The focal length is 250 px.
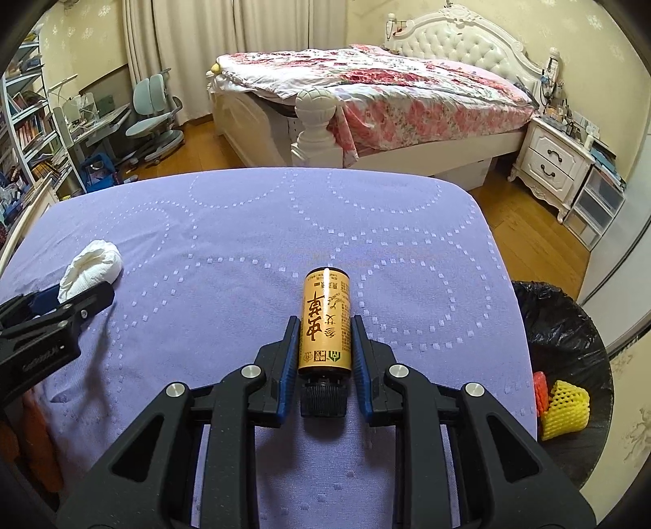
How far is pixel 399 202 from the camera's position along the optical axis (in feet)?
0.62

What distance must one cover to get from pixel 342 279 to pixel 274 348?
0.153ft

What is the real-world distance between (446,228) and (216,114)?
7.246 feet

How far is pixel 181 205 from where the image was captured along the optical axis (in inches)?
7.99

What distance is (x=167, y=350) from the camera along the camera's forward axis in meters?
0.12

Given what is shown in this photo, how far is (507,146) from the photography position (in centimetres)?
115.8

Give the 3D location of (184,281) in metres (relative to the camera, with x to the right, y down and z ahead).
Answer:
(-0.095, 0.013, 0.148)

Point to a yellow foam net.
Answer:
(563,407)

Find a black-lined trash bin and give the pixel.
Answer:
(569, 326)

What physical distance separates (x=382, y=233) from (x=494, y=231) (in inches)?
49.80

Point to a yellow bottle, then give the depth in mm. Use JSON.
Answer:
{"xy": [325, 322], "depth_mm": 106}

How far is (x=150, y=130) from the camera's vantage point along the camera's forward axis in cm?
149.3

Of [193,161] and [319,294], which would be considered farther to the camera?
[193,161]

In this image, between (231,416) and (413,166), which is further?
(413,166)

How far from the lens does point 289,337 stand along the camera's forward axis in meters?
0.10

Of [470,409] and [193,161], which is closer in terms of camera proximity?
[470,409]

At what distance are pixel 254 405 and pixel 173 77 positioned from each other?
289.0cm

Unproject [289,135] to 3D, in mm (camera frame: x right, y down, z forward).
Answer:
(-120, -419, 745)

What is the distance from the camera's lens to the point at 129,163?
1703mm

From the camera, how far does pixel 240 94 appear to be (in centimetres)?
88.1
